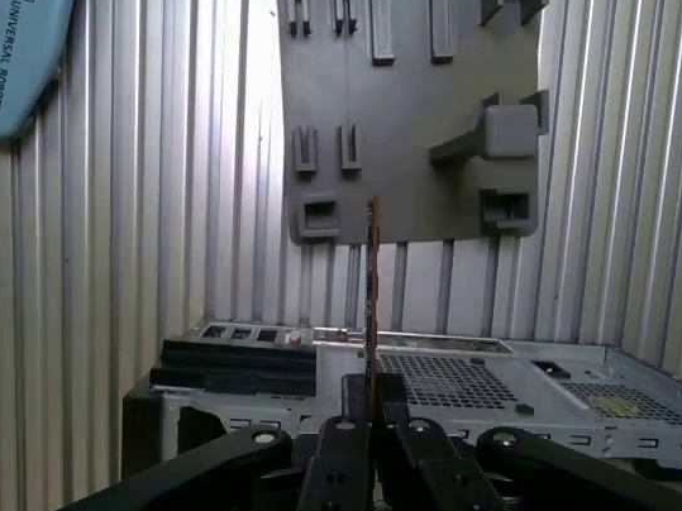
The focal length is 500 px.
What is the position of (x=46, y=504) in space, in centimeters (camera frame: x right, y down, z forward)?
(-25.9, 21.8, 42.7)

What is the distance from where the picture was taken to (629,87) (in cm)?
41.6

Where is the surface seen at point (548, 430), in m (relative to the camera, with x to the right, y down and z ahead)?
(0.109, 0.092, 0.262)

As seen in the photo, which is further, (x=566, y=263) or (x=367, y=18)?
(x=566, y=263)

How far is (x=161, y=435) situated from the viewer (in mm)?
256

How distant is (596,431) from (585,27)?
321 millimetres

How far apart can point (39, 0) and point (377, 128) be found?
0.852 feet

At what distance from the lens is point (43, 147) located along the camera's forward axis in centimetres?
39.5

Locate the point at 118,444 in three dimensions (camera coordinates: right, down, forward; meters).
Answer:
(-0.192, 0.163, 0.422)

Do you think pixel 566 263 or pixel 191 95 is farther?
pixel 566 263

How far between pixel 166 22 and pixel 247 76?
7.5 cm

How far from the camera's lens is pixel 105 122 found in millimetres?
394

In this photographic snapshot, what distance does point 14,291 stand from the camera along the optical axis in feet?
1.336

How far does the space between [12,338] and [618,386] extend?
0.478 m

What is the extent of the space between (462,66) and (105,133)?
28.9cm

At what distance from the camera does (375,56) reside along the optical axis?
1.266 ft

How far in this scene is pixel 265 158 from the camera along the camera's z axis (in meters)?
0.405

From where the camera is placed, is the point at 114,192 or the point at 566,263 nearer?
the point at 114,192

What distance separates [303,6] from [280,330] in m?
0.250

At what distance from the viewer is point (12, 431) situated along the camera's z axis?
419mm

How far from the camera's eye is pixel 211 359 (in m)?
0.278
